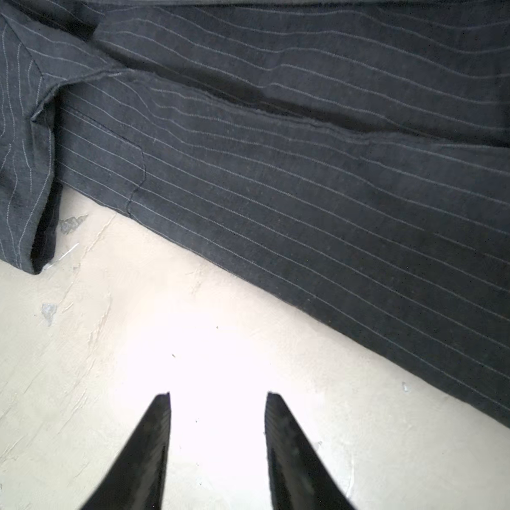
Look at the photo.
In a straight line, how far is the cloth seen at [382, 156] from the fingertips? Use centimeters. No need to be exact.
Answer: Approximately 15 cm.
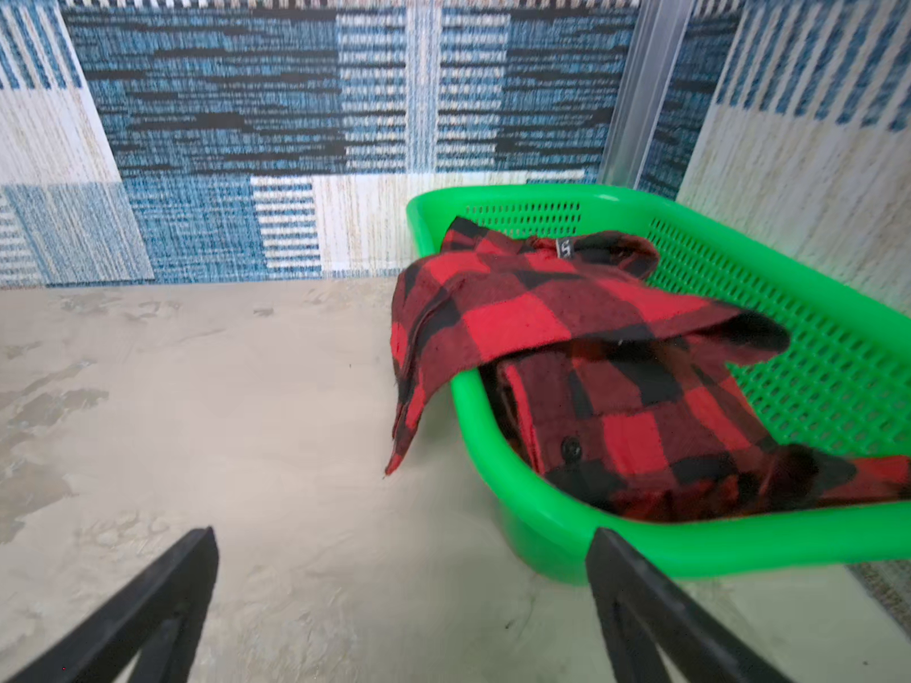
In a straight line, how far is the green basket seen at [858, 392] from the fingertips? Use centimeters. No need to be exact.
Answer: Approximately 30 cm.
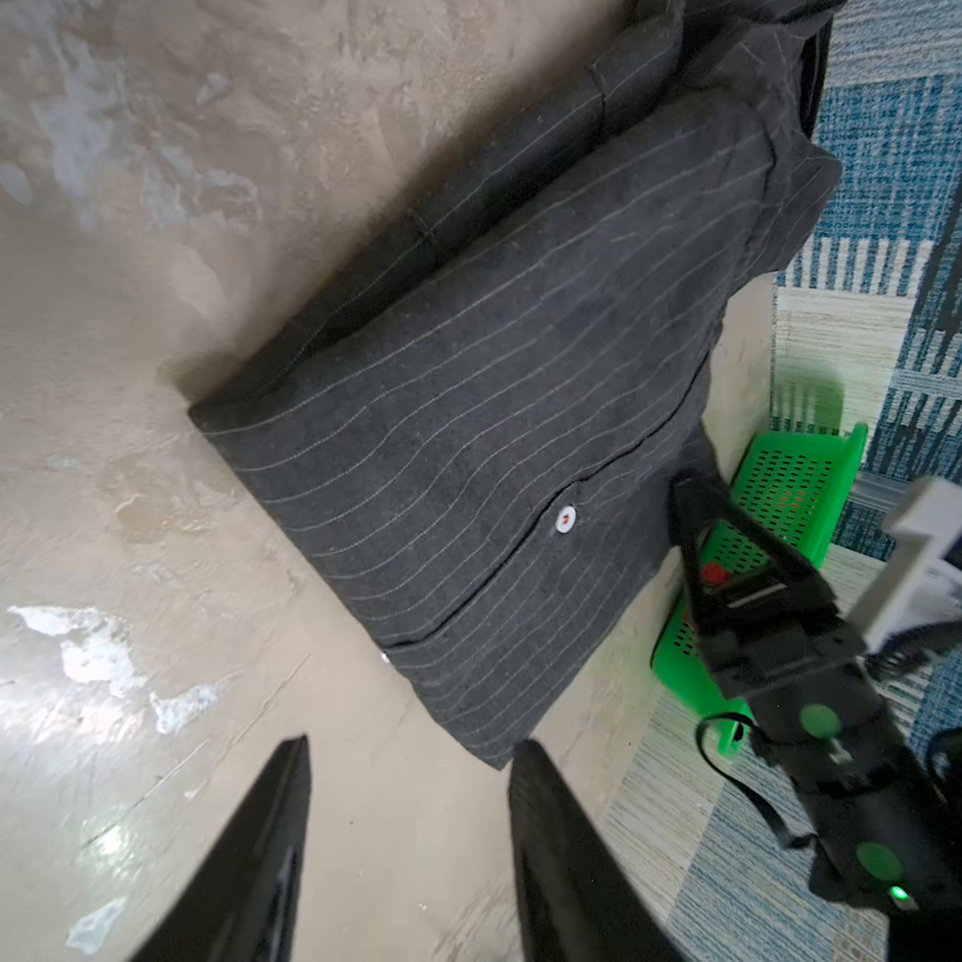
In a straight line, how far is the grey pinstriped shirt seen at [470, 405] from the fingertips? Use centimeters. No need to be exact.
Answer: Approximately 10 cm.
